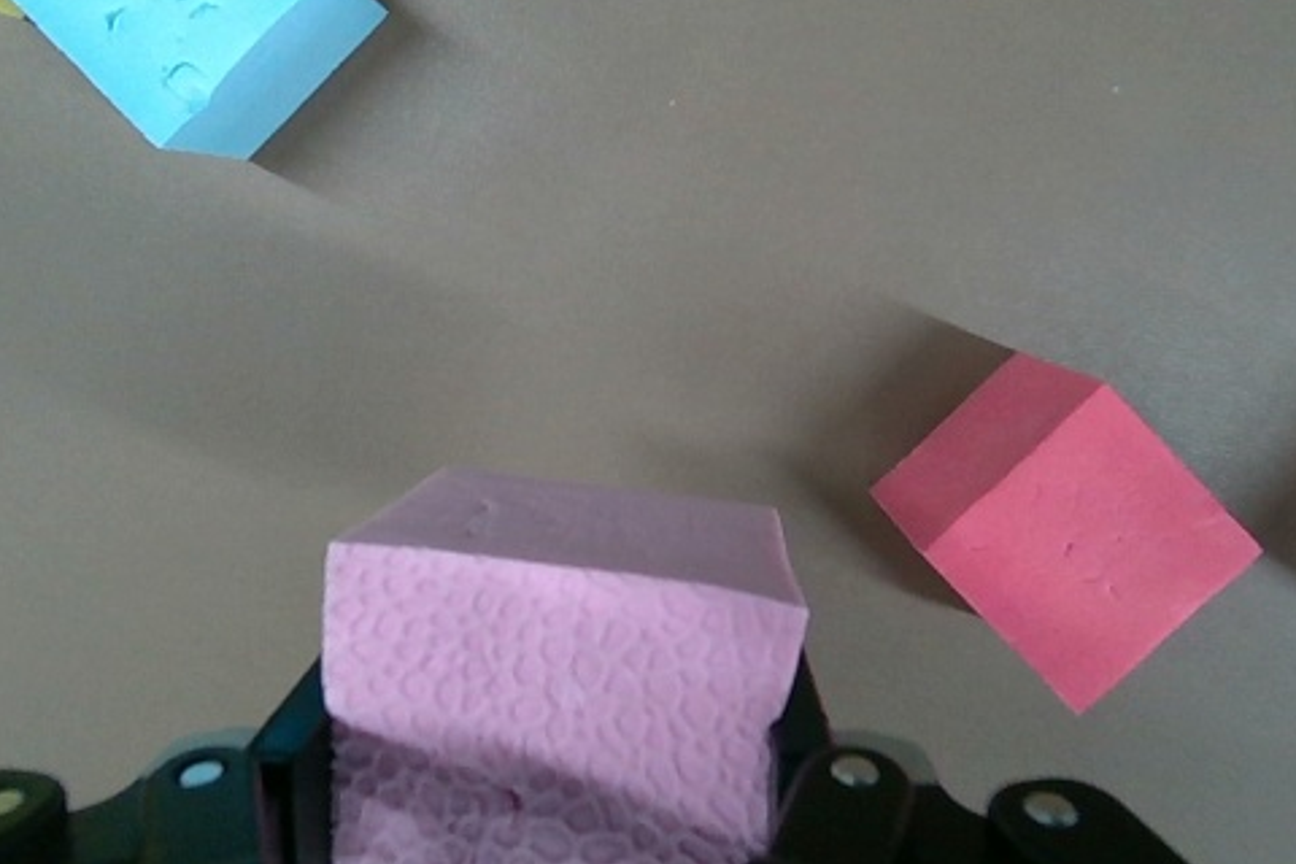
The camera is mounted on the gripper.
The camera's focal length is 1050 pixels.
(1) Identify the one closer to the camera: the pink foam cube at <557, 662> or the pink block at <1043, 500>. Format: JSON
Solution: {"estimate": "pink foam cube"}
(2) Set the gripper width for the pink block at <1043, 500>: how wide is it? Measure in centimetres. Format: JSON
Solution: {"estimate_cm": 7.9}
